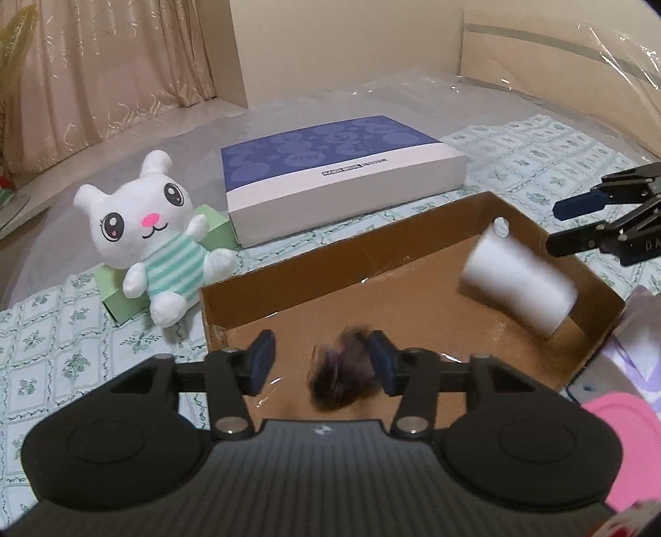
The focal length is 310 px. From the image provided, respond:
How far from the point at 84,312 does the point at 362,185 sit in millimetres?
417

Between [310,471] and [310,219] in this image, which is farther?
[310,219]

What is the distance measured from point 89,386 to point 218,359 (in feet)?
0.925

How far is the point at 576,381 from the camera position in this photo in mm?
185

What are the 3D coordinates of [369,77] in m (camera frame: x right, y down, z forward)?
(0.210, -0.831, 1.196)

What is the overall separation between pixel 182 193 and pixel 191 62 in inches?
60.85

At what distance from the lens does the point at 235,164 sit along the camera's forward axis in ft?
1.528

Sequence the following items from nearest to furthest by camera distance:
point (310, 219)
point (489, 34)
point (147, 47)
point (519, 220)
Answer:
point (519, 220) → point (310, 219) → point (489, 34) → point (147, 47)

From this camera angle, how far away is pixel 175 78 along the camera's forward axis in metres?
1.360

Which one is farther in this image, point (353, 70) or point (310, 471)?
point (353, 70)

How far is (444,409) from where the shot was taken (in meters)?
0.197

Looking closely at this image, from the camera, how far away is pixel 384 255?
31.5 cm

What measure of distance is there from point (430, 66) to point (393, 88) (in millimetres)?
521

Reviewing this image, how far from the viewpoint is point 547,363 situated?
21.7 centimetres

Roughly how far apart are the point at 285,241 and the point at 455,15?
171.8 centimetres

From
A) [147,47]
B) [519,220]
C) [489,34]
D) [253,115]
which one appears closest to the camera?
[519,220]

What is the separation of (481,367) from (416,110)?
2.923 ft

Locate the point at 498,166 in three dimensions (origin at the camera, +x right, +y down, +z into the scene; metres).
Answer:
(0.336, -0.183, 0.501)

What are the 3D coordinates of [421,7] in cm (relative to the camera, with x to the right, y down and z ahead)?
(48.6, -125.7, 107.5)

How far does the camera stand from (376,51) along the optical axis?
1135 millimetres

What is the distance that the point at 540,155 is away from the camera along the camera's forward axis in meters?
0.536

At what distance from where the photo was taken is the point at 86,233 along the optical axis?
477mm

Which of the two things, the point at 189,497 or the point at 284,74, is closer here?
the point at 189,497
